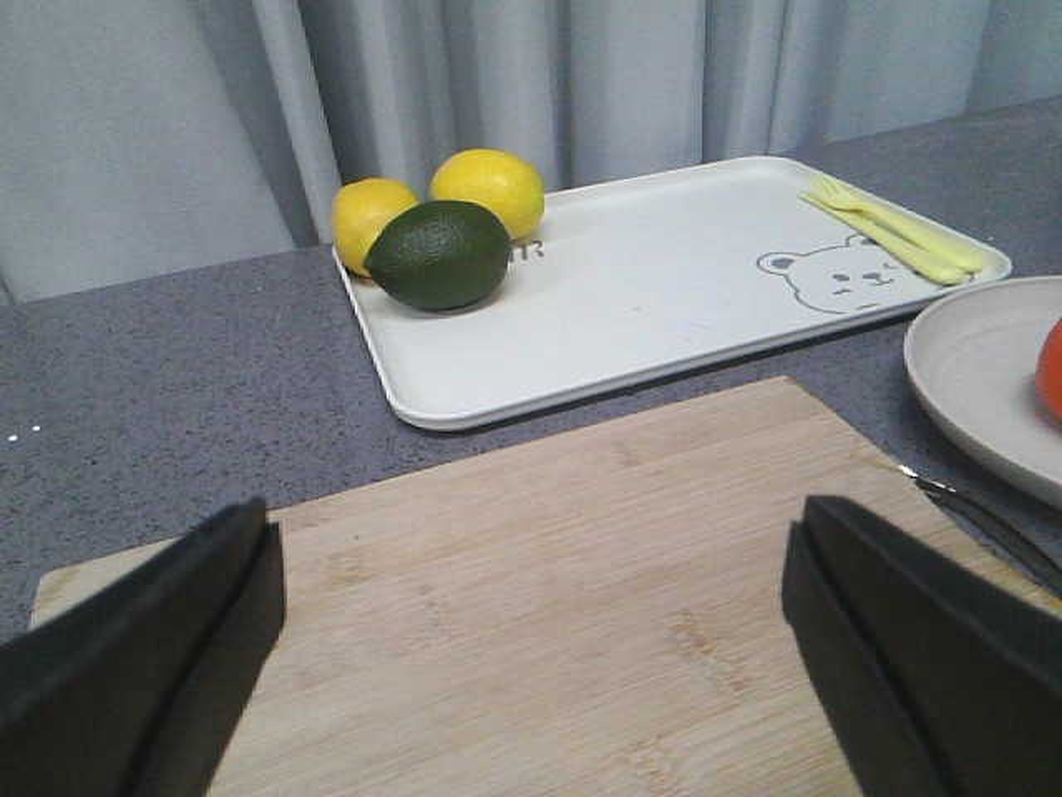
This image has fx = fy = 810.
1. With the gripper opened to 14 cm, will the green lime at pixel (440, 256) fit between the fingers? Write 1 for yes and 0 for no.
1
